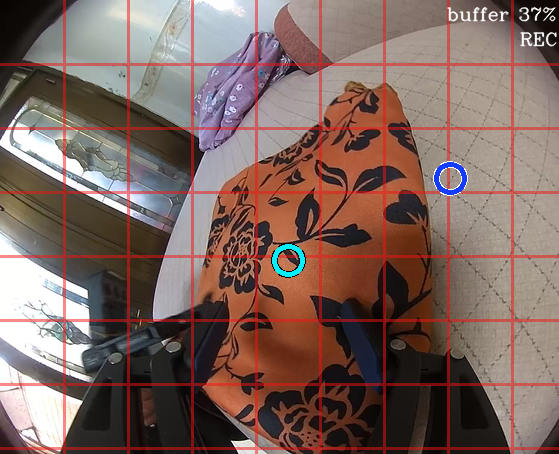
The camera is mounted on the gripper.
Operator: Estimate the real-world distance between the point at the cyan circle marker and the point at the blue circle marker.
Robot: Around 14.6 cm
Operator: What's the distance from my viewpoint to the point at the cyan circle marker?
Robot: Around 13.4 cm
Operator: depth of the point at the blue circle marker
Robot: Around 12.8 cm
